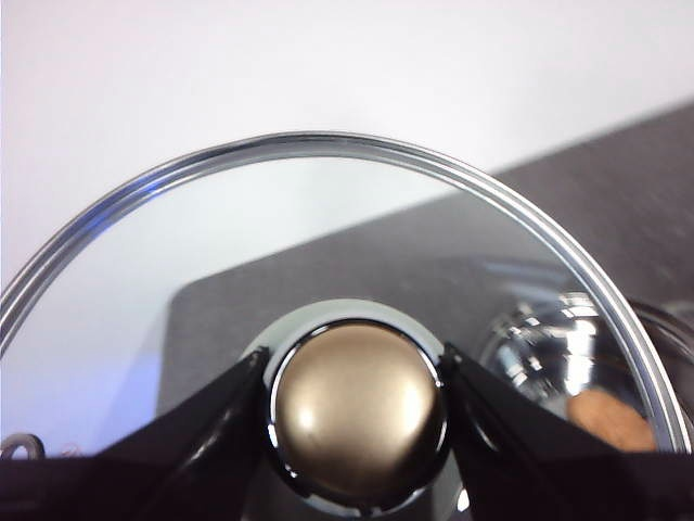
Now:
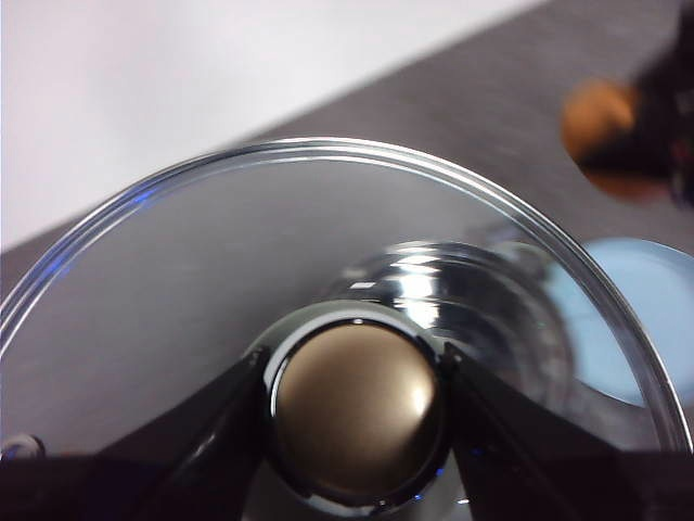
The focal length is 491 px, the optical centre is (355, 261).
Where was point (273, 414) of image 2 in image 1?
moved
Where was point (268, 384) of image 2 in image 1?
moved
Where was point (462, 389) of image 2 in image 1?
on the gripper
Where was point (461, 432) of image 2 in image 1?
on the gripper
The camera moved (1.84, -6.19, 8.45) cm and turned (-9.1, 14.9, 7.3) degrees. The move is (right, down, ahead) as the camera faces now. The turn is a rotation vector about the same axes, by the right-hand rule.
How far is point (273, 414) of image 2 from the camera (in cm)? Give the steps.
Match in image 1: it moved, so can't triangulate
Estimated depth ≈ 10.8 cm
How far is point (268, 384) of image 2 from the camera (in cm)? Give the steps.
Match in image 1: it moved, so can't triangulate
Estimated depth ≈ 11.2 cm
